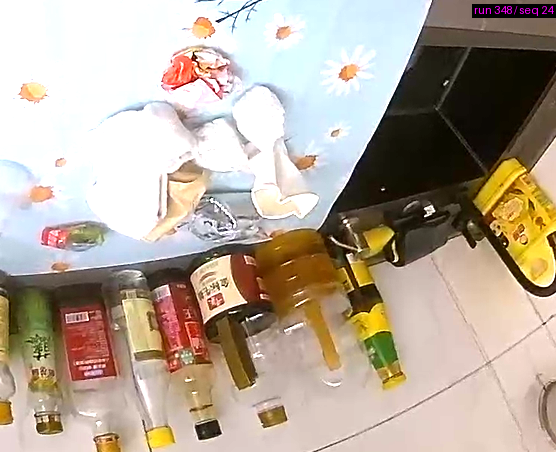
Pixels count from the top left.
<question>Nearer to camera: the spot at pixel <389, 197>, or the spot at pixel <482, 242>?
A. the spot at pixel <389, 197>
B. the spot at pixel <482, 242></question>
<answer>A</answer>
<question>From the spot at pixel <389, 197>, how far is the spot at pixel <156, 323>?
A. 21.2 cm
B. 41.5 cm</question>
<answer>B</answer>
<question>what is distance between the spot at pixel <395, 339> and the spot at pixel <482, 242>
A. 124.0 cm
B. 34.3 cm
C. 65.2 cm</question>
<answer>B</answer>
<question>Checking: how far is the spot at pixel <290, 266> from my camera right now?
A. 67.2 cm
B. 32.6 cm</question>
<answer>A</answer>
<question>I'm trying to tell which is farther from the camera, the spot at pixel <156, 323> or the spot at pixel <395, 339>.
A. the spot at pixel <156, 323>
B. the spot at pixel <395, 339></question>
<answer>B</answer>
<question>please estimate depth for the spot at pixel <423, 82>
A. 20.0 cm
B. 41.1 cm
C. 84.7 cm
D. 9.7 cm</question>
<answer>C</answer>
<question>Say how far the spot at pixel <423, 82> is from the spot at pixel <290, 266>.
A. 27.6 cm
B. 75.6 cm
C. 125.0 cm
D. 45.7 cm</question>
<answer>D</answer>
